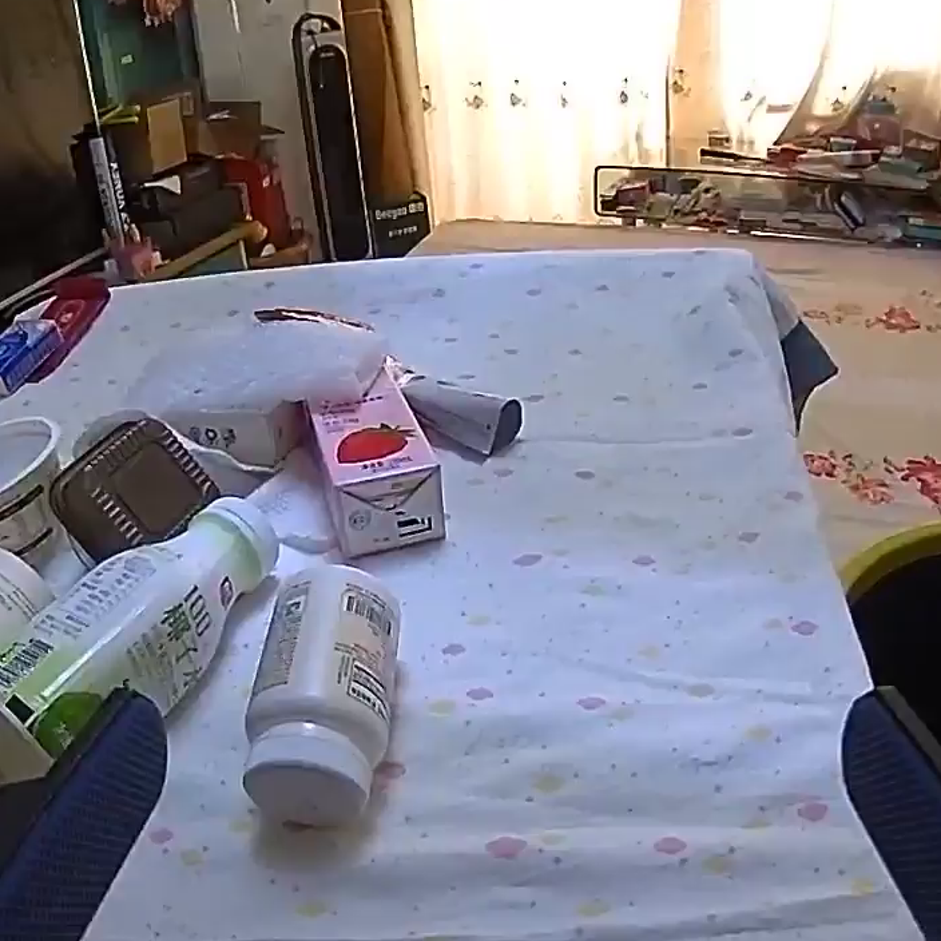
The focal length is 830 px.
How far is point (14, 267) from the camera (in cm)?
186.6
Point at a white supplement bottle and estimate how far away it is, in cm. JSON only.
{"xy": [326, 671], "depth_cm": 25.1}
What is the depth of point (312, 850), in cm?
24.2
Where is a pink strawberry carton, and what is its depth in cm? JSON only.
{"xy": [378, 460], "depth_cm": 36.0}
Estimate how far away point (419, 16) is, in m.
2.751
